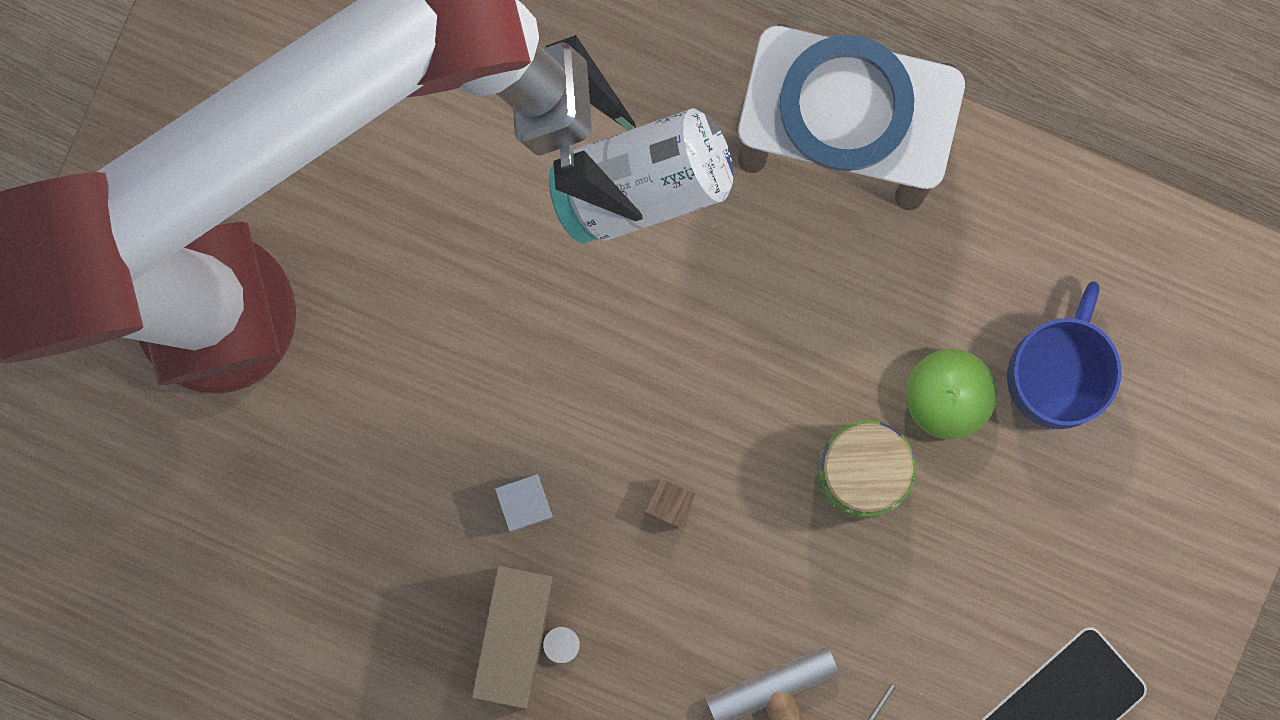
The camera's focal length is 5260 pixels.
Q: how far apart the jar seen at 652,175 and the box seen at 513,637
Answer in m.
A: 0.47
Q: Based on this photo, what's the distance between the mug seen at 1065,369 and pixel 65,378? Answer in m.
A: 0.83
Q: What distance is pixel 246,312 from the camera at? Answer in m.
A: 4.21
Q: From this vantage point, how far off is the jar seen at 652,175? Answer in m.
A: 4.01
Q: Guess how far pixel 846,450 is from the lens. Answer in m.
A: 4.27
Q: More than 8.6 metres between the camera and the box seen at 513,637?
A: no
